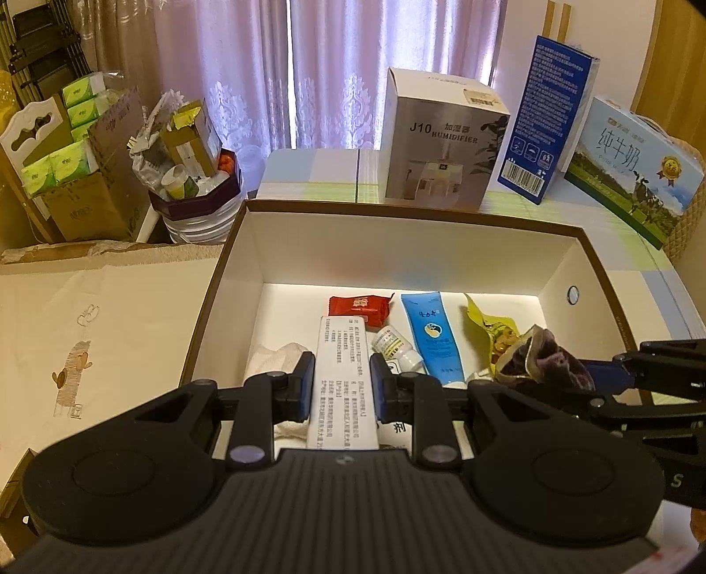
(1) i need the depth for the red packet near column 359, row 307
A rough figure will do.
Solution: 316 mm.
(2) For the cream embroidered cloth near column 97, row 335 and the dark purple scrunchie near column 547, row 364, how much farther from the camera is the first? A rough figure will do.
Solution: The cream embroidered cloth near column 97, row 335 is 464 mm farther back.
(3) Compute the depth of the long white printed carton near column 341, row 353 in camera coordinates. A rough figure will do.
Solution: Around 130 mm.
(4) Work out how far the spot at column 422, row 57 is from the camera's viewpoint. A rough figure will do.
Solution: The depth is 1086 mm.
